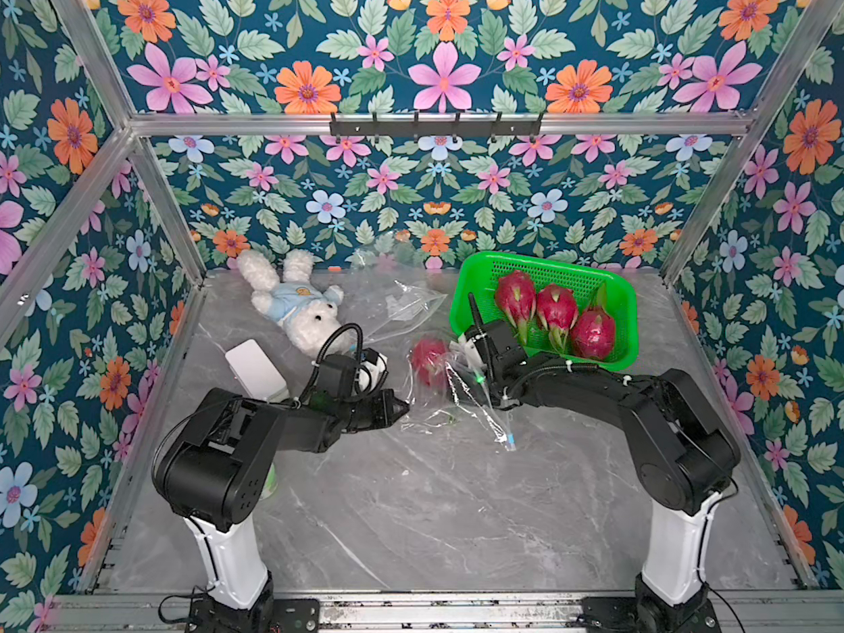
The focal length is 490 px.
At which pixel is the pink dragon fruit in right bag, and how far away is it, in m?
(557, 306), 1.039 m
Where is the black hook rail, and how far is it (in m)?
(374, 127), 0.927 m
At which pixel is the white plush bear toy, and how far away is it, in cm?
(290, 296), 105.4 cm
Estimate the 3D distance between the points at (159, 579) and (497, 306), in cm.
81.2
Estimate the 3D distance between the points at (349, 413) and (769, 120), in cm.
94.1
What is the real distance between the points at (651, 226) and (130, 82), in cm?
112.4
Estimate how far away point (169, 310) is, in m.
1.15
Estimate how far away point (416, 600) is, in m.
0.78
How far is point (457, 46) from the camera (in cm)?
84.8
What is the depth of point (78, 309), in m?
0.85
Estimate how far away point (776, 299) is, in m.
0.92
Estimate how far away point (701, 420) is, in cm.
53.7
